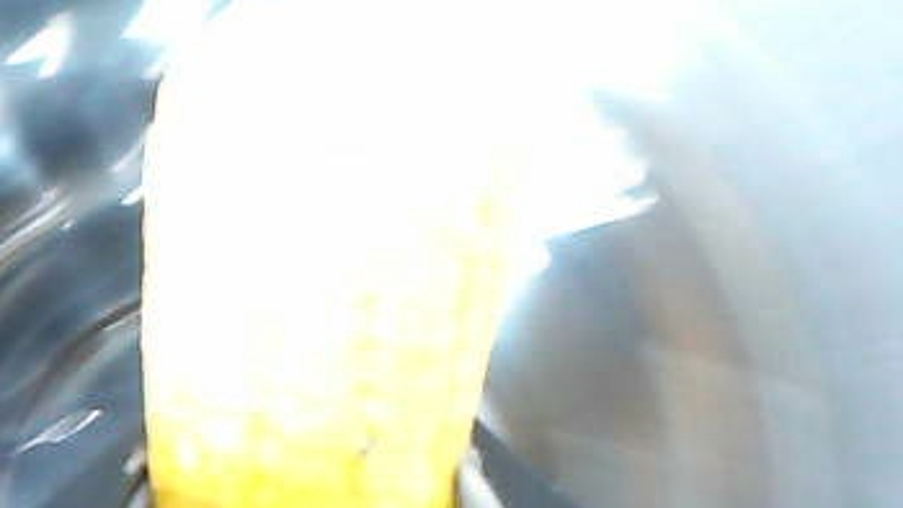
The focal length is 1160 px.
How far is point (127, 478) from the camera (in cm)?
12.0
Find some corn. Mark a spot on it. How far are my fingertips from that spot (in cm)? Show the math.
Where the fingertips would meet: at (303, 447), depth: about 13.4 cm
Corn: at (326, 264), depth: about 10.5 cm
Ahead = object depth - fingertip depth = 10.5 - 13.4 = -2.9 cm
Right of the fingertips: about 0.2 cm
Down from the fingertips: about -2.2 cm
Distance = sqrt(ahead^2 + right^2 + down^2) = sqrt((-2.9)^2 + 0.2^2 + (-2.2)^2) = 3.6 cm
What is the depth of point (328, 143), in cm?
10.4
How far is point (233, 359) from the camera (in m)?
0.11
